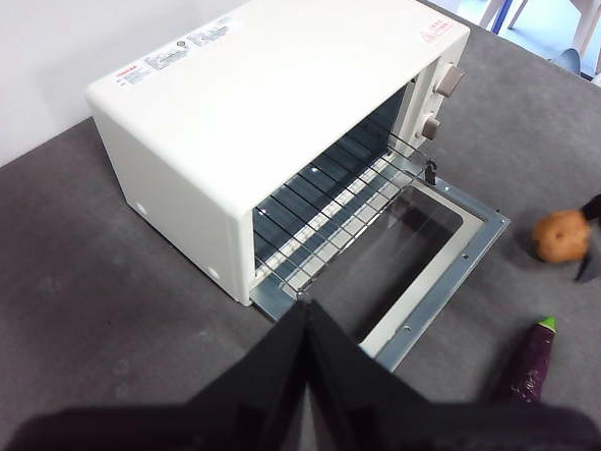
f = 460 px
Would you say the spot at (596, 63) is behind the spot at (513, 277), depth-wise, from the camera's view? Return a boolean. True
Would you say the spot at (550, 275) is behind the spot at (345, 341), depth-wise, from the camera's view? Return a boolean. True
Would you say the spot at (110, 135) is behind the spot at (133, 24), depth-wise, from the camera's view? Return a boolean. False
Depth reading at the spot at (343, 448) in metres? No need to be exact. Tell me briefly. The camera depth at the spot at (343, 448) is 0.08 metres.
